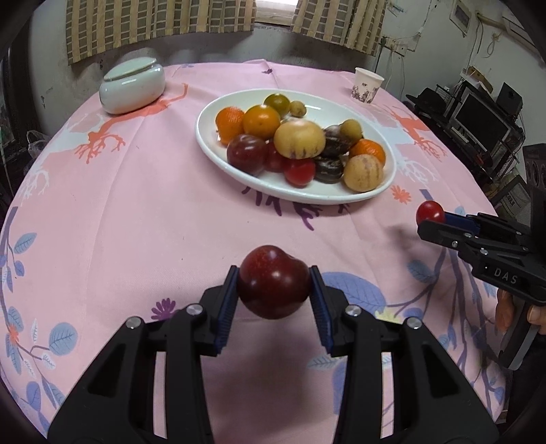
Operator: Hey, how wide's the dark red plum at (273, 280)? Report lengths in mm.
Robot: About 37 mm
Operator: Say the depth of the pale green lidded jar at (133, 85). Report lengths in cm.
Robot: About 24.3 cm
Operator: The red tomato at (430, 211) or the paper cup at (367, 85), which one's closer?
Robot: The red tomato
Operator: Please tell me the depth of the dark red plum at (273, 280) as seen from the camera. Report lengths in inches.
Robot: About 3.8 in
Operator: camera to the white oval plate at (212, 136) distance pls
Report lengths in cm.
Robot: About 22.5 cm
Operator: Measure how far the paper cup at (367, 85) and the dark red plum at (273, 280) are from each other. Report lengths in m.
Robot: About 0.475 m
